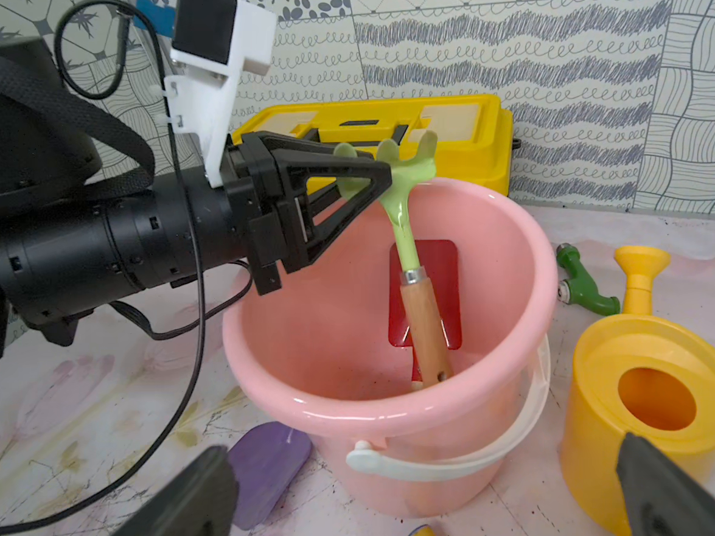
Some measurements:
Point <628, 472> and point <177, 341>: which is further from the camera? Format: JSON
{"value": "point <177, 341>"}
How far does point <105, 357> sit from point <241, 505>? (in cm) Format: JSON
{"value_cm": 29.9}
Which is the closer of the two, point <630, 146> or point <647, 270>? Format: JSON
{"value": "point <647, 270>"}
